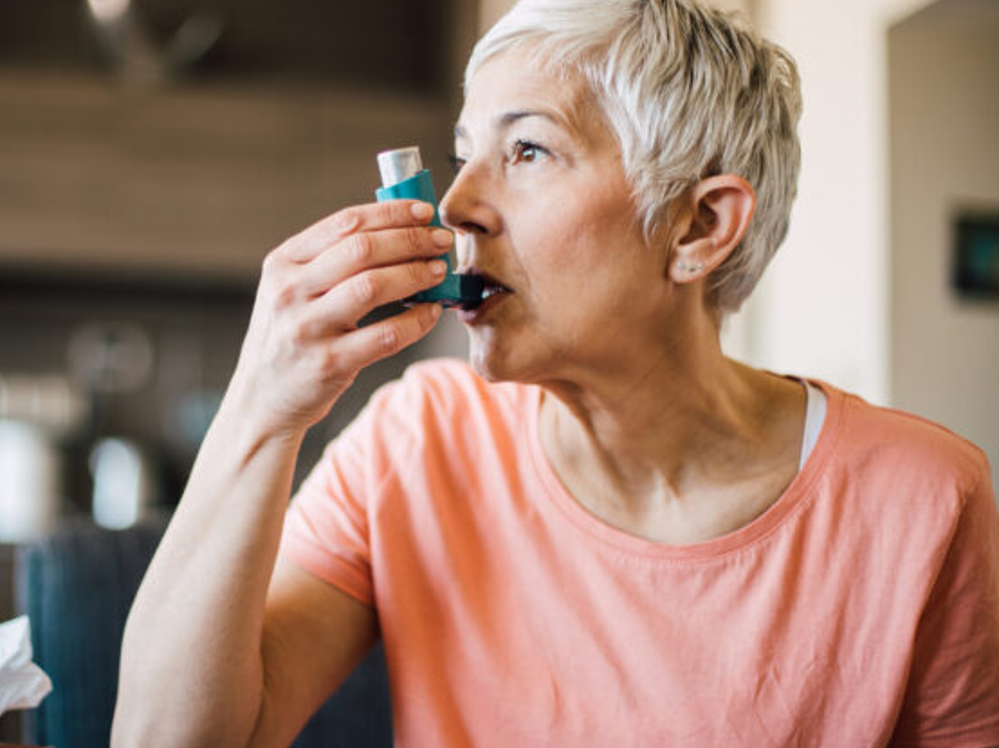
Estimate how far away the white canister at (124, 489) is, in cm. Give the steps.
Endpoints: (119, 437), (122, 529)
True size ≈ 28.0 cm
Size in pixels = √((122 − 119)² + (529 − 437)²) = 92 px
Focal length ≈ 1060 px
Depth = focal length × true size / size in pixels = 1060 × 28.0 / 92 = 322.6 cm
